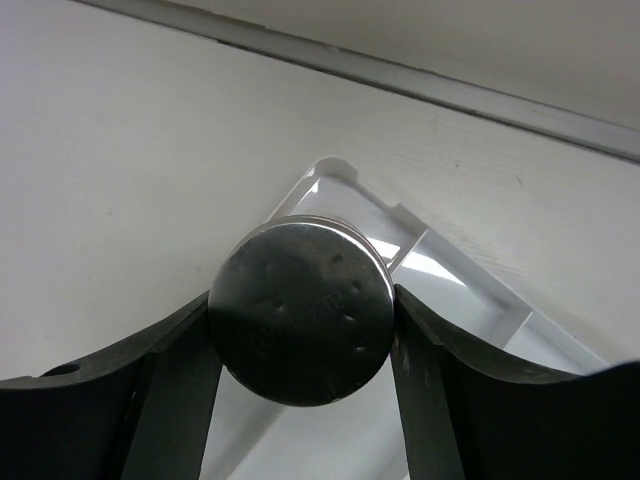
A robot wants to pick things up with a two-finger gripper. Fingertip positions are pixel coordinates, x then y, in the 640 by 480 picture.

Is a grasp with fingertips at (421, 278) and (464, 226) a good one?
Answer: Yes

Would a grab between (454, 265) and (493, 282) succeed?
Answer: No

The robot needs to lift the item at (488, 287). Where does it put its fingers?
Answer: [[462, 291], [487, 258]]

